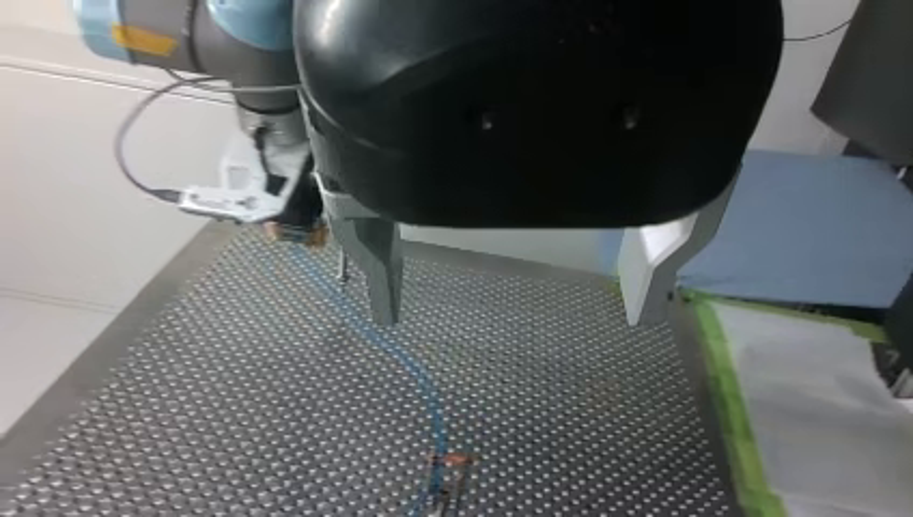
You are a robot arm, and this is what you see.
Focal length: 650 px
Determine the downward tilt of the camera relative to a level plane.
approx. 31°
